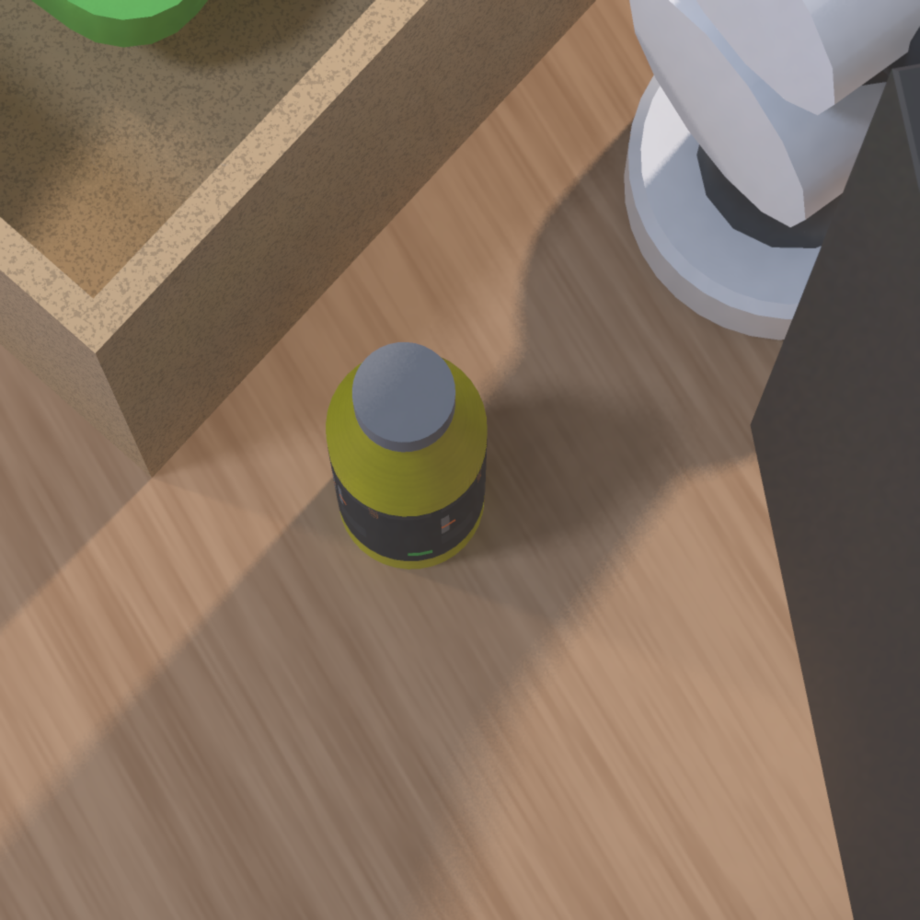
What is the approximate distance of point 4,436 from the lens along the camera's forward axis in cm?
107.0

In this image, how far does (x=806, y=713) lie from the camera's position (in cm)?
105.0

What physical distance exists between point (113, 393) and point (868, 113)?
9.41 inches

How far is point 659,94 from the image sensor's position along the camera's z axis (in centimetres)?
106.0

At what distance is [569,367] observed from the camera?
3.529 ft

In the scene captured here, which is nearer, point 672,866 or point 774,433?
point 774,433

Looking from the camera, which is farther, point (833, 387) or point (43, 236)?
point (43, 236)

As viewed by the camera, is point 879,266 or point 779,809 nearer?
point 879,266

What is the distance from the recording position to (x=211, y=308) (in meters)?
0.972

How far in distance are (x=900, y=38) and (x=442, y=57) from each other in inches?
8.11

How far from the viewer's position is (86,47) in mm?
1097

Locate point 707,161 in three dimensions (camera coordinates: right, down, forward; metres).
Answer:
(0.081, -0.097, 1.032)

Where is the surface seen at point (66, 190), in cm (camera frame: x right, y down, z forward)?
(-13.5, -9.2, 108.6)

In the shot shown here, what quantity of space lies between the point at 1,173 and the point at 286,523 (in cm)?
15.7

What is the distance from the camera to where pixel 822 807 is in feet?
3.423

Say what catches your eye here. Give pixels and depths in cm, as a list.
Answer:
- bottle (408, 455): 93.5 cm

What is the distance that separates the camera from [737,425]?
107.1 cm

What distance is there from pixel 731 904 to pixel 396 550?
160 millimetres
